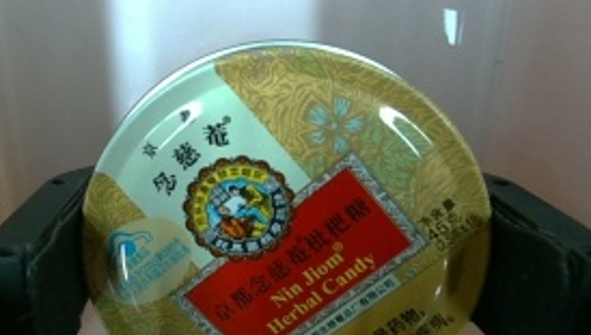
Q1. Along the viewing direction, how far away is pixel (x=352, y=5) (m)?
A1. Somewhere near 0.129 m.

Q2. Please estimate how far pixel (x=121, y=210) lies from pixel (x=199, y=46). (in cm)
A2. Around 7.1 cm, point to point.

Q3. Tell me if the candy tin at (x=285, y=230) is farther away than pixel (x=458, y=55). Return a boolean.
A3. False

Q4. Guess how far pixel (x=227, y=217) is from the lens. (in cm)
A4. That's 7.0 cm.

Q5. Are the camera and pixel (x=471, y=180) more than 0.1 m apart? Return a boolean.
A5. False

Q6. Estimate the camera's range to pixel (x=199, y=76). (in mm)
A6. Estimated at 66 mm.

